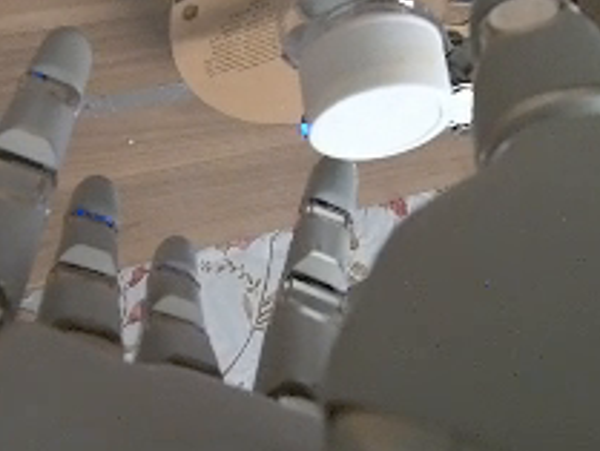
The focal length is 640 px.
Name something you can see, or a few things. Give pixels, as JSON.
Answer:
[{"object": "still-seated cap", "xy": [371, 73]}]

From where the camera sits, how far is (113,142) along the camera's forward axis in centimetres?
44.7

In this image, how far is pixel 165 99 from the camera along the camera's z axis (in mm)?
427

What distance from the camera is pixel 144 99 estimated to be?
0.42m

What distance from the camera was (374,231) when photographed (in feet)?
2.40

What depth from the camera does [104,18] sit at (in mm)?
348

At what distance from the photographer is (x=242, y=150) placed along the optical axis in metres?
0.53

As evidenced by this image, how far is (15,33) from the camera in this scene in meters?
0.33

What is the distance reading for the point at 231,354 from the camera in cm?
63.7
